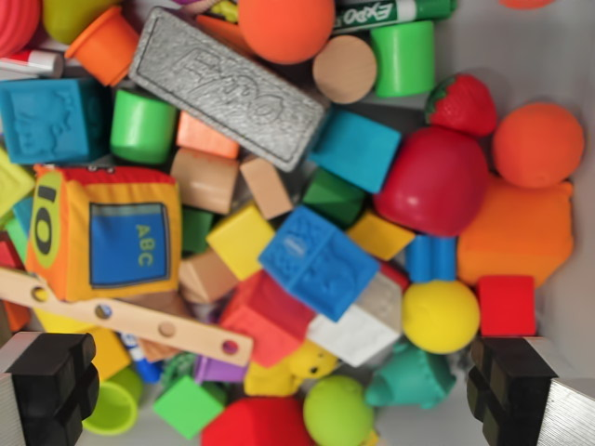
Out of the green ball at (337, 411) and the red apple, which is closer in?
Closer: the red apple
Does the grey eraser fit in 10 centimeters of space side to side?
yes
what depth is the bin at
Its depth is about 35.2 centimeters.
